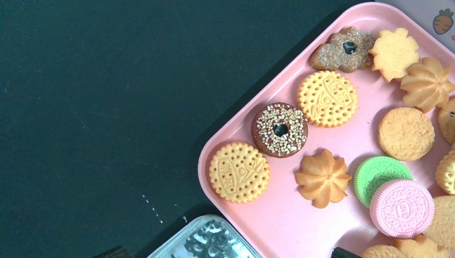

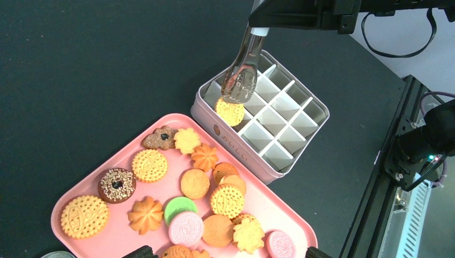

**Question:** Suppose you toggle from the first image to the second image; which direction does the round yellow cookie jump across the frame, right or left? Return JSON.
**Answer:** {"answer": "left"}

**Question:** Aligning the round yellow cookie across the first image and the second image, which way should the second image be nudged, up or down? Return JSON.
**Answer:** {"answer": "up"}

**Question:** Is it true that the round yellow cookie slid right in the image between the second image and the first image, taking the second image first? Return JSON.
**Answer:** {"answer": "yes"}

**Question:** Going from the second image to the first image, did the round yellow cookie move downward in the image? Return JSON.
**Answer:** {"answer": "no"}

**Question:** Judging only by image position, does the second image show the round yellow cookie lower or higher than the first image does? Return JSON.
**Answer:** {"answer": "lower"}

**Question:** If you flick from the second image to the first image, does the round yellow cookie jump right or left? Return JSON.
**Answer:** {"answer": "right"}

